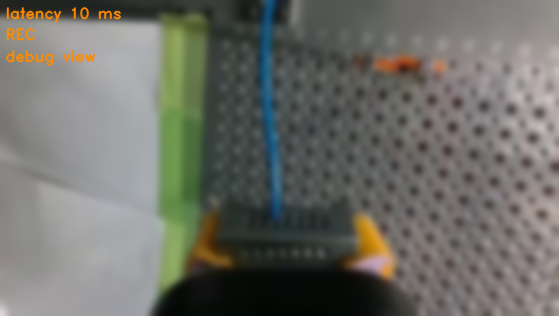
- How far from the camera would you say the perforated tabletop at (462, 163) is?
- I'd estimate 33.5 centimeters.
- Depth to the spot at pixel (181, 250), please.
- It's roughly 45.1 centimeters from the lens.
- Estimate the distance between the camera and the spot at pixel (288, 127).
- Estimated at 38.3 centimeters.
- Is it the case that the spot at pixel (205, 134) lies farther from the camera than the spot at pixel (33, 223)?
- No
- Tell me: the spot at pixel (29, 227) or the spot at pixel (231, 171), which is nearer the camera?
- Going with the spot at pixel (231, 171).
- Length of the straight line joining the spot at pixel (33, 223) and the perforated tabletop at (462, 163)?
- Estimated: 52.8 centimeters.
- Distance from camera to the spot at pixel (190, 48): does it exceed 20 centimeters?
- Yes
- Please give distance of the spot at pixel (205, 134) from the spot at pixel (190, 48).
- About 8.7 centimeters.
